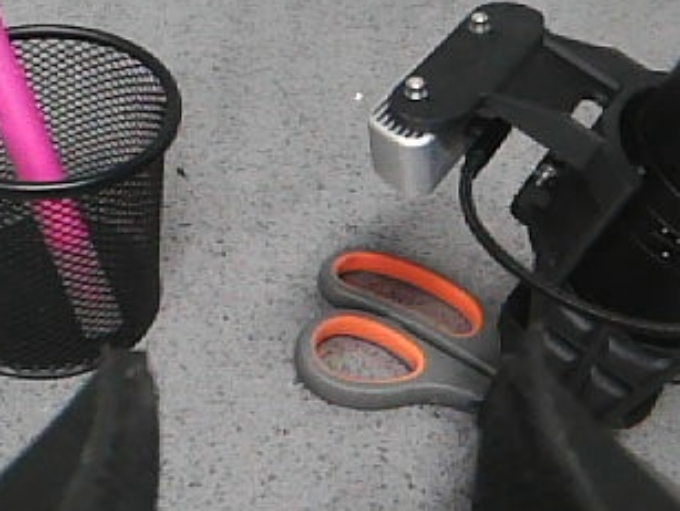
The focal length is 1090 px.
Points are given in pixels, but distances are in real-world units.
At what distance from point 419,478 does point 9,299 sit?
153 millimetres

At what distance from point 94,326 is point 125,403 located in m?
0.297

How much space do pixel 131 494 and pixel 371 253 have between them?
0.359m

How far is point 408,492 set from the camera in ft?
1.276

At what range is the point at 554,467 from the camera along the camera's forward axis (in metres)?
0.091

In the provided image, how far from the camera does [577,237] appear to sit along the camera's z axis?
1.083ft

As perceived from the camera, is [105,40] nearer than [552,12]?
Yes

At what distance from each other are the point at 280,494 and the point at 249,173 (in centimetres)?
16.3

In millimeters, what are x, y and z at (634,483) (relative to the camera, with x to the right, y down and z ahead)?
(23, 18, 90)

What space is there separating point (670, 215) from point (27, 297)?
20.7 cm

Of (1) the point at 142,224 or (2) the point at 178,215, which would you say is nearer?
(1) the point at 142,224

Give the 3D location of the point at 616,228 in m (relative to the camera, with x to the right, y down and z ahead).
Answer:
(0.084, -0.008, 0.333)

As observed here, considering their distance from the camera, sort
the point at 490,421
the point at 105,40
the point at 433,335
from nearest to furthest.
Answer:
the point at 490,421 < the point at 105,40 < the point at 433,335

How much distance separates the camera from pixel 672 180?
31.5cm

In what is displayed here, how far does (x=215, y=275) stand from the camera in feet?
1.460

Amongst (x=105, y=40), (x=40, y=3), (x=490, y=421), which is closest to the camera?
(x=490, y=421)

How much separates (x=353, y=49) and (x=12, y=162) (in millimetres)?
264

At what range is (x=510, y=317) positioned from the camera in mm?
420

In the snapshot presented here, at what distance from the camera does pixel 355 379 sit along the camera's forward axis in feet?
1.353

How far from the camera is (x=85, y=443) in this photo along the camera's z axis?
0.092 m

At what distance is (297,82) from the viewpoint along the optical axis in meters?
0.544

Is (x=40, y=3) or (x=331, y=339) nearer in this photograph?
(x=331, y=339)

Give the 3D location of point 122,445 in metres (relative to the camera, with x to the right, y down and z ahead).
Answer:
(-0.018, 0.016, 0.093)
